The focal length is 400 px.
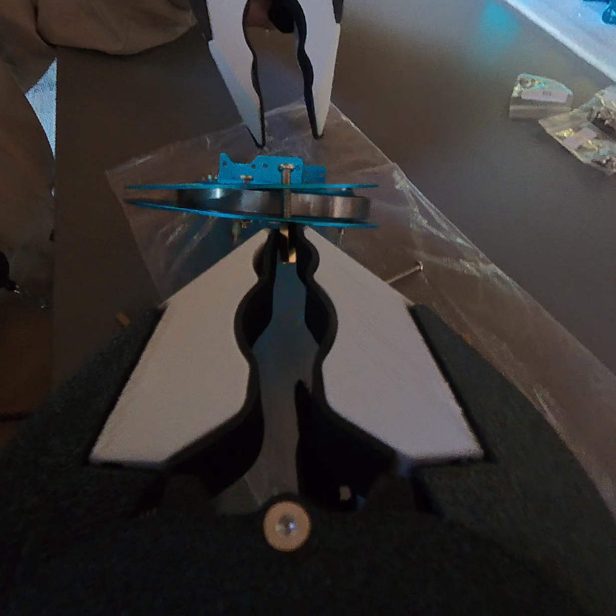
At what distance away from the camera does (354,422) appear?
7.1 centimetres

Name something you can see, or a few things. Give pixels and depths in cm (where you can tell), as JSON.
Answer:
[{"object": "white board", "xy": [537, 9], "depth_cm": 36.8}, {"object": "brass standoff", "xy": [286, 250]}]

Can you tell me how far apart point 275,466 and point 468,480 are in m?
0.133

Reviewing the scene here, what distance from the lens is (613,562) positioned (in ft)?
0.186

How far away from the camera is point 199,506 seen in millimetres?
59

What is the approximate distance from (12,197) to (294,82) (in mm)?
239

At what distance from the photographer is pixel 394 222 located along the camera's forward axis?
9.78 inches

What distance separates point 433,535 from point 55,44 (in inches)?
17.85

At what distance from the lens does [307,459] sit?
0.185m

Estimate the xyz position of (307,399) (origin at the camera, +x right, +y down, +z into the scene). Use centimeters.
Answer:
(-0.1, 4.2, 19.7)

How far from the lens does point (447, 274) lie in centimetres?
23.2

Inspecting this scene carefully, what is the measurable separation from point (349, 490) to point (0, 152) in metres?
0.336

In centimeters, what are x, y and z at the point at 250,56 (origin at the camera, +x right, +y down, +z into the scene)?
(-3.3, -14.7, 21.8)

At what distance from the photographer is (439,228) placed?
0.812 ft

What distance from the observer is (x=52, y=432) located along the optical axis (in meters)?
0.068
